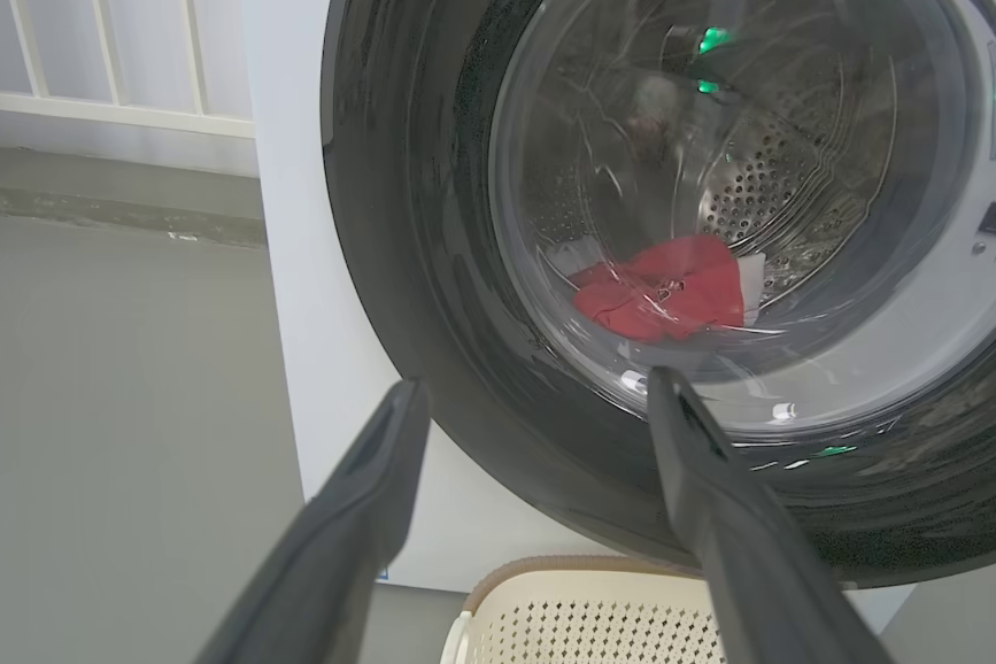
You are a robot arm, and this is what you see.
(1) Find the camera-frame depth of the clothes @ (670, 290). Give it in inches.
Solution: 16.7 in
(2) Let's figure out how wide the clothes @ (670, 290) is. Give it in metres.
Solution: 0.067 m
